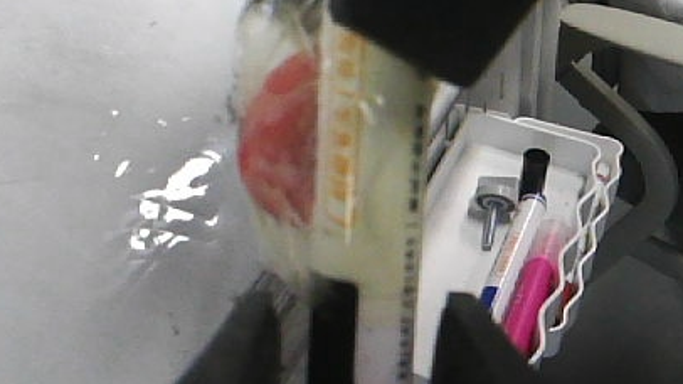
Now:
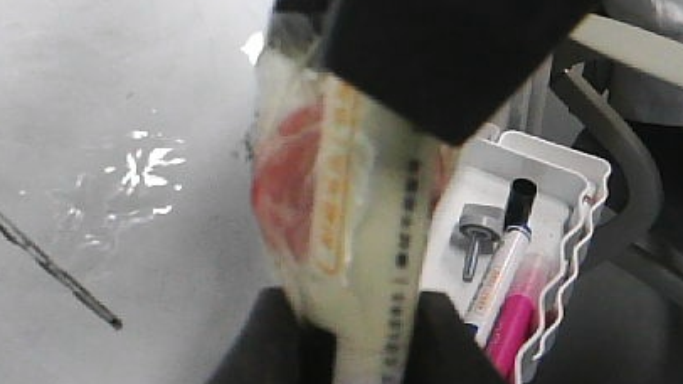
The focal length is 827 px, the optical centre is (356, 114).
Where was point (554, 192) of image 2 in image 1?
[567, 164]
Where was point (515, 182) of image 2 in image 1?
[528, 152]
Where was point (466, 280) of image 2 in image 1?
[485, 249]
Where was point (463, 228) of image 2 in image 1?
[479, 199]
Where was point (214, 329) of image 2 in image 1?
[237, 236]
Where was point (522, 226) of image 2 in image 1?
[537, 194]
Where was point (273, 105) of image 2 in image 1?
moved
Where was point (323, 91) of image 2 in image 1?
moved
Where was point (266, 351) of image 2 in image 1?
on the gripper
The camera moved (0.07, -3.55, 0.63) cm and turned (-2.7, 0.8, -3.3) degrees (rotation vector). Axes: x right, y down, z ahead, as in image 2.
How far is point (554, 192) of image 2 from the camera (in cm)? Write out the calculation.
In image 1: (567, 164)
Lens distortion: small
Without the rotation = (567, 164) rotated by (2.7, -0.8, 3.3) degrees = (552, 137)
Disparity in y = 137 - 192 = -55 px
Pixels from centre = 137 - 114 = 23 px
Depth = (focal length * move down - pixels from centre * move ahead) / disparity = (827 * (-3.55) - 23 * 0.63) / (-55) = (-2935.85 - 14.49) / (-55) = -2950.34 / (-55) = 53.6 cm
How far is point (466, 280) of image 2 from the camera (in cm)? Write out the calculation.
In image 1: (485, 249)
Lens distortion: small
Without the rotation = (485, 249) rotated by (2.7, -0.8, 3.3) degrees = (466, 216)
Disparity in y = 216 - 280 = -64 px
Pixels from centre = 216 - 114 = 102 px
Depth = (focal length * move down - pixels from centre * move ahead) / disparity = (827 * (-3.55) - 102 * 0.63) / (-64) = (-2935.85 - 64.26) / (-64) = -3000.11 / (-64) = 46.9 cm
